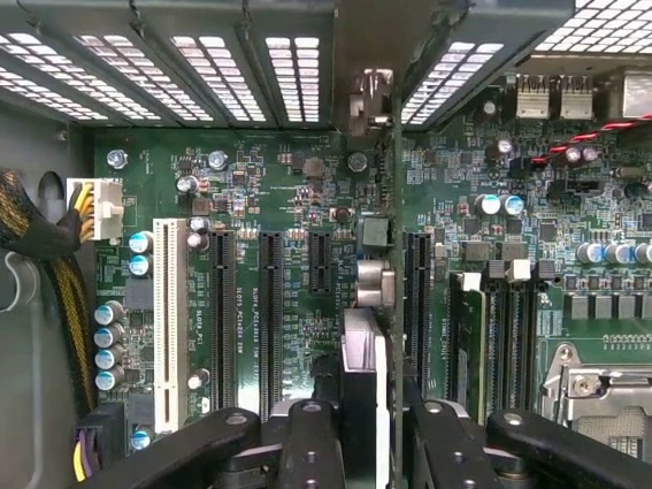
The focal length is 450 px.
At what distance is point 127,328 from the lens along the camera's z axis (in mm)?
191

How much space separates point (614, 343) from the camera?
194 millimetres

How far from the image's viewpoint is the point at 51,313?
0.570 ft

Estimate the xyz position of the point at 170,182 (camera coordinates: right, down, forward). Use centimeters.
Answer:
(-6.5, -2.6, 18.9)

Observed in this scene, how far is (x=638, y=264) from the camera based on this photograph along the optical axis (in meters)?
0.19

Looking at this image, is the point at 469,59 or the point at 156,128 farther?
the point at 156,128

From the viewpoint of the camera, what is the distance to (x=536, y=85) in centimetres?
17.3

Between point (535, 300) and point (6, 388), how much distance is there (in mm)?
199

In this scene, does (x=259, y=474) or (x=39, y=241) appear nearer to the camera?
(x=259, y=474)

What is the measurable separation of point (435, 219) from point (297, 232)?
2.31 inches

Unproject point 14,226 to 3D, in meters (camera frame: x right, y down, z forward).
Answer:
(-0.085, -0.005, 0.124)

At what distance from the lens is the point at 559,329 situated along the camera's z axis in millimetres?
194

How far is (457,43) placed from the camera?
0.315 feet

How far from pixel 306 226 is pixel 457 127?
7.6 cm

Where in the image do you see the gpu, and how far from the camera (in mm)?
(363, 383), 118 mm

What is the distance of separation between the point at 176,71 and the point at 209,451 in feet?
0.30

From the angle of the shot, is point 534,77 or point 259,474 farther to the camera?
point 534,77

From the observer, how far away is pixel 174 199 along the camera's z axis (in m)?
0.19
